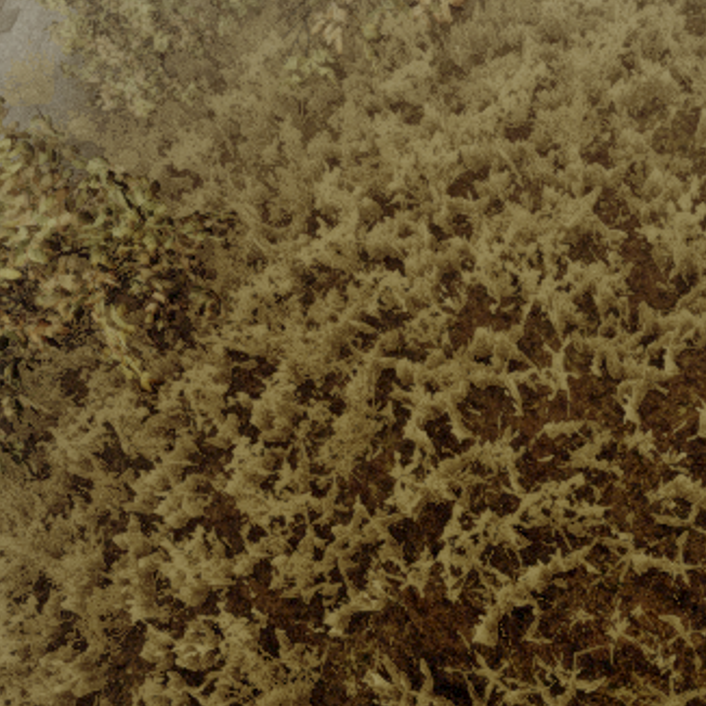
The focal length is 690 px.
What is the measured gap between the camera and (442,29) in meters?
7.00

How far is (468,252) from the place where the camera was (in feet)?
19.3

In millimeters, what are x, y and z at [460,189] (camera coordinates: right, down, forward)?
(939, -1501, 6253)

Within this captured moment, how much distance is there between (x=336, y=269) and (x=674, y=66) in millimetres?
3237

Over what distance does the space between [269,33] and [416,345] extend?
375 cm

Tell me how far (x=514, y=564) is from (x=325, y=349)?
2108mm

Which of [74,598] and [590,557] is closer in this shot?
[590,557]

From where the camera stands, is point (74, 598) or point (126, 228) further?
point (74, 598)

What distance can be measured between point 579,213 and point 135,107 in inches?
185

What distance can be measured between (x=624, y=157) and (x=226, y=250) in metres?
3.52

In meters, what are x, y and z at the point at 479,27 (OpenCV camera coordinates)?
(1.18, -3.11, 6.41)

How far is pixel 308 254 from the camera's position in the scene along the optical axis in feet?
19.6

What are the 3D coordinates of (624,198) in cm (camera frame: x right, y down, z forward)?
(202, -120, 539)

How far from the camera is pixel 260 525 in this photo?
548 cm

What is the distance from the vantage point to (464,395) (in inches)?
204

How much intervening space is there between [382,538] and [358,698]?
1083 mm

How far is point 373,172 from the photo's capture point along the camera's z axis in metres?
5.94

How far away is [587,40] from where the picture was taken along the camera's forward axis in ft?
20.9

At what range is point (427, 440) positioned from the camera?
5.28 meters

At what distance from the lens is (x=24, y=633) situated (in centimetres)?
613

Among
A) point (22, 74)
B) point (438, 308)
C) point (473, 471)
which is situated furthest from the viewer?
point (22, 74)

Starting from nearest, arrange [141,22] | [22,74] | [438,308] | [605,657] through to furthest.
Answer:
[605,657]
[438,308]
[141,22]
[22,74]

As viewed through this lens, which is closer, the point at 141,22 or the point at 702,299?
the point at 702,299
